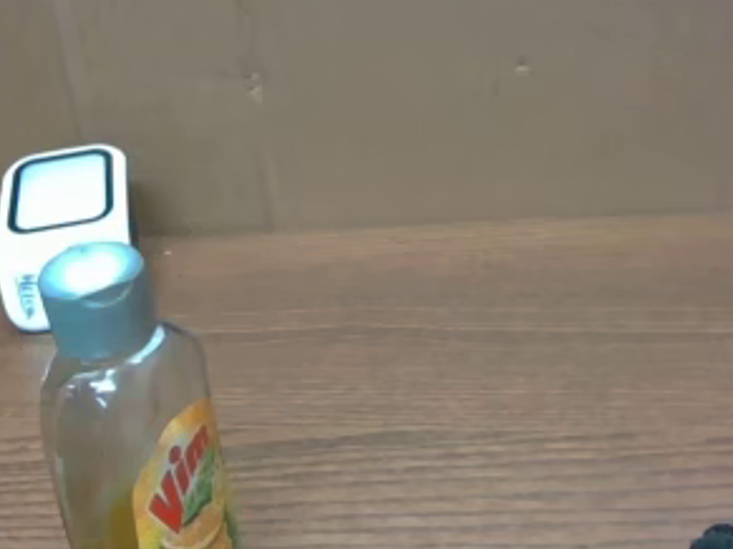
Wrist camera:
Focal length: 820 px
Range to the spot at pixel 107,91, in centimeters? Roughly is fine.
62 cm or so.

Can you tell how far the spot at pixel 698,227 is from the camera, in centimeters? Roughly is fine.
Close to 59 cm.

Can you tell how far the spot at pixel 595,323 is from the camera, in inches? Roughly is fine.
It's roughly 19 in from the lens.

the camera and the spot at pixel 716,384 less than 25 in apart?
yes

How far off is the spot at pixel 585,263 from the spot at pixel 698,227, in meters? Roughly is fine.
Somewhere around 0.10 m.

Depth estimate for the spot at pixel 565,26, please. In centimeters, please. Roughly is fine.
56 cm.

